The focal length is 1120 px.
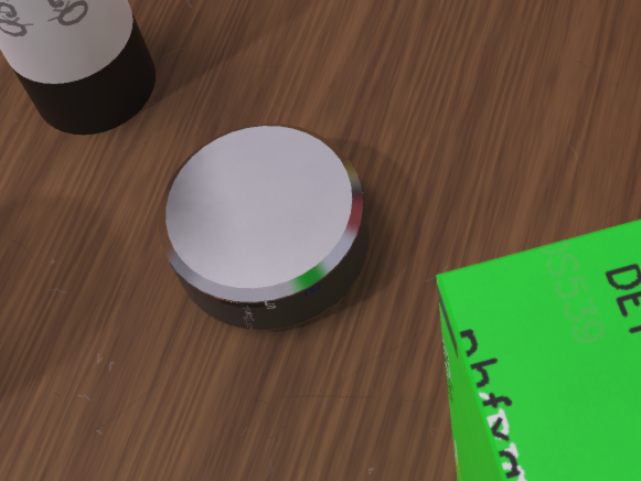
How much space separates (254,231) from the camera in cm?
45.1

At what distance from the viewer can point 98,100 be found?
511mm

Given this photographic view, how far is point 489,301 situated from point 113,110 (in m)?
0.325

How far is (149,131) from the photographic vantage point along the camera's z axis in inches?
20.74

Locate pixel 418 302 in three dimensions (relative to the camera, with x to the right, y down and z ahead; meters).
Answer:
(0.041, 0.026, 0.465)

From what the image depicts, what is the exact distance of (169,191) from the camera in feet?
1.532

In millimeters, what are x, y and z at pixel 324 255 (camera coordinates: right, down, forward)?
(2, 6, 441)

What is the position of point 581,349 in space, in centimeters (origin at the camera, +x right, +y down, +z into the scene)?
(5.3, 2.2, 22.4)

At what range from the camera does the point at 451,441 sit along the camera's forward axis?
43.4cm

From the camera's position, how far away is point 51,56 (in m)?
0.480

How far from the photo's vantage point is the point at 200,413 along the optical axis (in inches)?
17.88

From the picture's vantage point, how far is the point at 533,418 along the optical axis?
0.219m

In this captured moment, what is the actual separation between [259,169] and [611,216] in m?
0.150

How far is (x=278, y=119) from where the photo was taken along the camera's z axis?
0.520m
